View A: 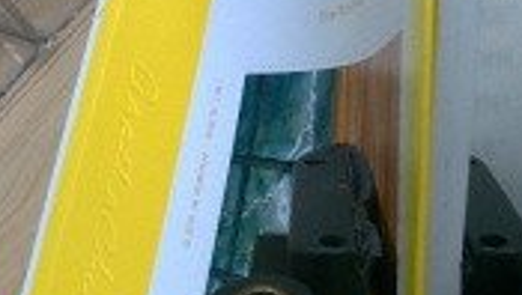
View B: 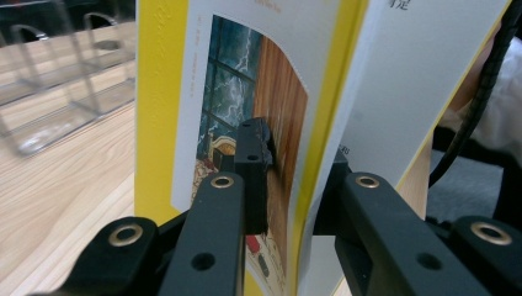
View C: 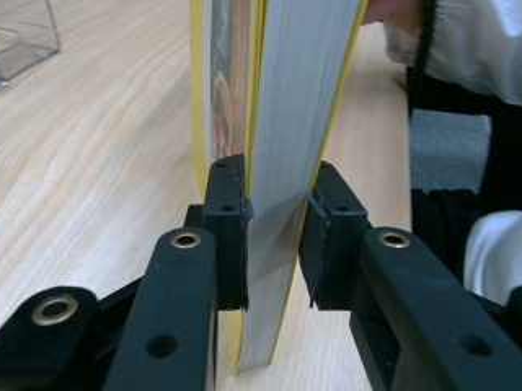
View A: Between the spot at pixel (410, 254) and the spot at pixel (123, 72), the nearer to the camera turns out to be the spot at pixel (410, 254).
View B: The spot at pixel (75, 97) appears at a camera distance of 11.2 in.
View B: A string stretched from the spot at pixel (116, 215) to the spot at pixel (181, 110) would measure 4.9 in.
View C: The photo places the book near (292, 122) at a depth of 3.0 in.
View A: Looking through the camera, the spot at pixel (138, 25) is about 7.3 in away.
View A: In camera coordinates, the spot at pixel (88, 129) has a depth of 7.0 in.
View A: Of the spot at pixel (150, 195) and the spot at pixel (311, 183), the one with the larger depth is the spot at pixel (150, 195).
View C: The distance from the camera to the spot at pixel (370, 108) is 12.7 in.
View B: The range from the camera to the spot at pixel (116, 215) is 8.1 in.
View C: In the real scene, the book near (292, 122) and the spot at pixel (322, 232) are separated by 1.0 in, point to point.
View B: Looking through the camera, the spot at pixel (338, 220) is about 3.3 in away.
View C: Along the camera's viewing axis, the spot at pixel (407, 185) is 10.1 in out.
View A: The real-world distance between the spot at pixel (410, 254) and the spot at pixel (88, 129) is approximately 4.6 in.
